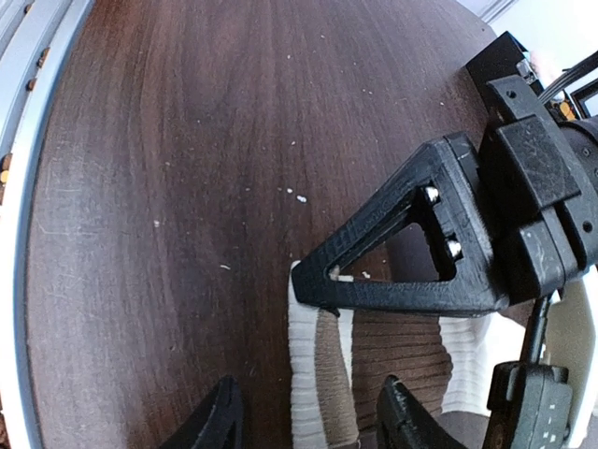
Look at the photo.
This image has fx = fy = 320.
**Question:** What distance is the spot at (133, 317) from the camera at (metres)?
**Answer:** 0.105 m

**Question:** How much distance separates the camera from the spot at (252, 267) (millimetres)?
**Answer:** 133 mm

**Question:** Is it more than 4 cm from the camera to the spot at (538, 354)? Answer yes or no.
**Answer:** yes

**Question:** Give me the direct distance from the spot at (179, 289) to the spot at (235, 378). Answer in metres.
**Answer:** 0.042 m

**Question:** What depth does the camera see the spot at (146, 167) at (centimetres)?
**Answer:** 12.6 cm

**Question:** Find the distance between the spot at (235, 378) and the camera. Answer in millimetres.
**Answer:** 114 mm

